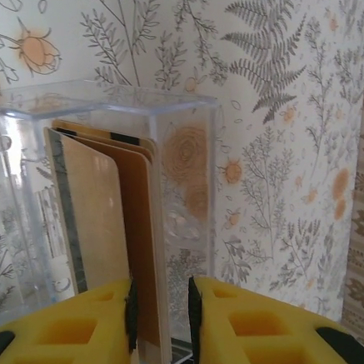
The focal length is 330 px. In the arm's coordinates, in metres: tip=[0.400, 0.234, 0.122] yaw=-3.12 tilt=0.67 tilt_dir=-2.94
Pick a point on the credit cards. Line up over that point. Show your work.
Credit cards: pixel (95, 211)
Where the gripper would land: (143, 275)
Offset right in the image ≈ -0.006 m
Offset up in the image ≈ 0.017 m
Image right, in the arm's axes = (cos(yaw), sin(yaw)) = (cos(-3.12), sin(-3.12)) = (-1.000, -0.022)
Image up, in the arm's axes = (-sin(yaw), cos(yaw)) = (0.022, -1.000)
Move = offset right × image right + offset up × image up = -0.006 × (-1.000, -0.022) + 0.017 × (0.022, -1.000) = (0.006, -0.017) m
New position = tip + move = (0.400, 0.234) + (0.006, -0.017) = (0.406, 0.217) m
Length of the move = √(0.006² + (-0.017)²) = 0.018 m
Lined up already (within 0.02 m)? 0.018 < 0.02, so yes
